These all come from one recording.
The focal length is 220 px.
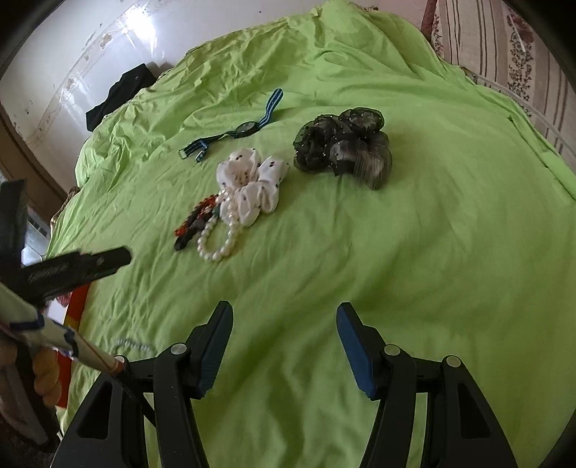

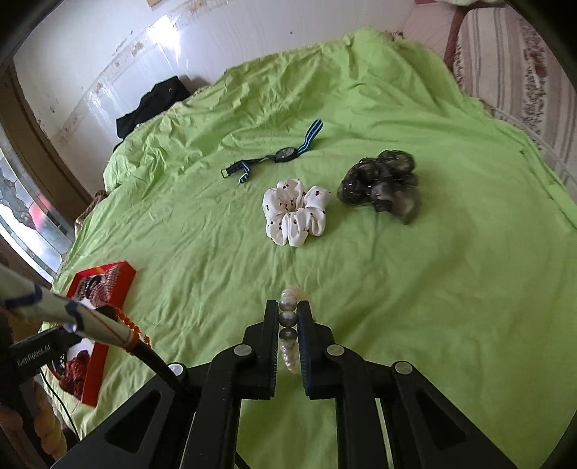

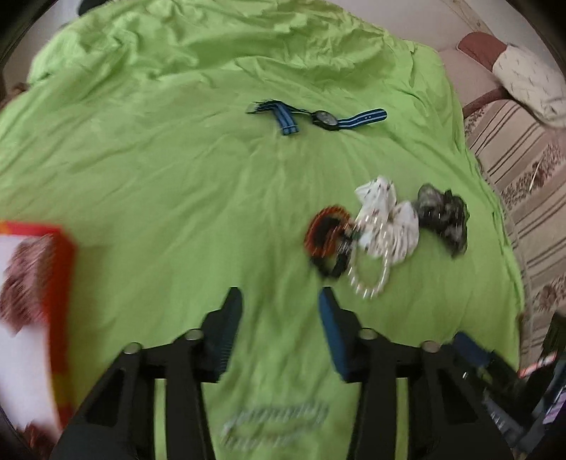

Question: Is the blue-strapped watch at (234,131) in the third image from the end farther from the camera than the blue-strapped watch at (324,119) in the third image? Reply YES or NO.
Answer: YES

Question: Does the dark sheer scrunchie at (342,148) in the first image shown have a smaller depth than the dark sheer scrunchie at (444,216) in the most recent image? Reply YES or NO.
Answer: YES

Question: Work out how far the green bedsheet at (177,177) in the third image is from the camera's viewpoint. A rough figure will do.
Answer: 7 inches

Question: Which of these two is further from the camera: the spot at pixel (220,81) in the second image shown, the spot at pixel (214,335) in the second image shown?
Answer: The spot at pixel (220,81) in the second image shown

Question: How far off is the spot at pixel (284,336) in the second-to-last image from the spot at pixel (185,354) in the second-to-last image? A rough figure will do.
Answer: 6 inches

